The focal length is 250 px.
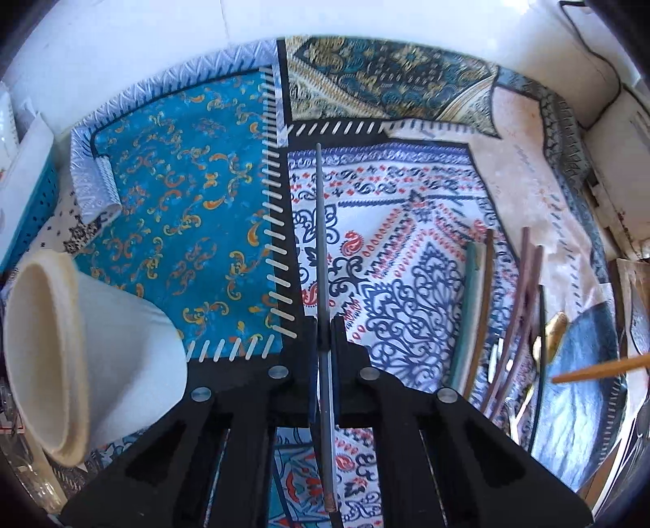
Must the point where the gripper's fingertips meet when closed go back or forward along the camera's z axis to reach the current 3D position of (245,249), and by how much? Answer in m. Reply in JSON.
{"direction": "forward", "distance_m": 0.020}

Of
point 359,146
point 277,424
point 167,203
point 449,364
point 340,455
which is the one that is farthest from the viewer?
point 359,146

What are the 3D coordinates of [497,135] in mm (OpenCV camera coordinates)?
(200, -147, 212)

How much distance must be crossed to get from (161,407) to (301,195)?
0.521 ft

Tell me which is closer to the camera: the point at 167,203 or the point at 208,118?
the point at 167,203

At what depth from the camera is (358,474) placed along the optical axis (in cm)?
10.9

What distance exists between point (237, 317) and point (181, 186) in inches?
4.42

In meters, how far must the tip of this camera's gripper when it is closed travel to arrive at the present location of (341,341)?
0.03

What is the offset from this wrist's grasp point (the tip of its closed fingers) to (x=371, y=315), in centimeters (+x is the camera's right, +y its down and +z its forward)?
(2.7, -0.3, 1.2)

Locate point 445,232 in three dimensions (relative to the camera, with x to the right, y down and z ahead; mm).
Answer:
(85, -20, 162)

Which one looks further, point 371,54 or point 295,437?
point 371,54

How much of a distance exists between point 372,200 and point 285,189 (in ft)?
0.20

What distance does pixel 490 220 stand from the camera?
6.68 inches

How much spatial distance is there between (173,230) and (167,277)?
0.03m

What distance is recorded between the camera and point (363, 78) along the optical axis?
193 millimetres

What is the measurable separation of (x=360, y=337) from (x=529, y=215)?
0.646ft

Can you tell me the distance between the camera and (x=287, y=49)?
154 millimetres

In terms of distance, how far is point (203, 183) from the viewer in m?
0.17

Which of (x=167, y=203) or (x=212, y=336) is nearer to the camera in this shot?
(x=212, y=336)

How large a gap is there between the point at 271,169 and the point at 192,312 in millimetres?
112

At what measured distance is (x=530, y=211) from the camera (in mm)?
177

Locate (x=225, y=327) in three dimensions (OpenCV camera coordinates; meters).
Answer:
(-0.058, 0.038, 0.134)

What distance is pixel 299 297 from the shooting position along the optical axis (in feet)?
0.47

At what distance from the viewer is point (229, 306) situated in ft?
0.45

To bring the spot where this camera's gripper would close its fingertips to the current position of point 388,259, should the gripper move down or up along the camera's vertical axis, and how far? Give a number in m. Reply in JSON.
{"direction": "up", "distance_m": 0.036}

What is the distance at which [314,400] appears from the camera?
0.232 ft

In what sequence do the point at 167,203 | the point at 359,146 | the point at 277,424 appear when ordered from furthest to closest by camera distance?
the point at 359,146, the point at 167,203, the point at 277,424
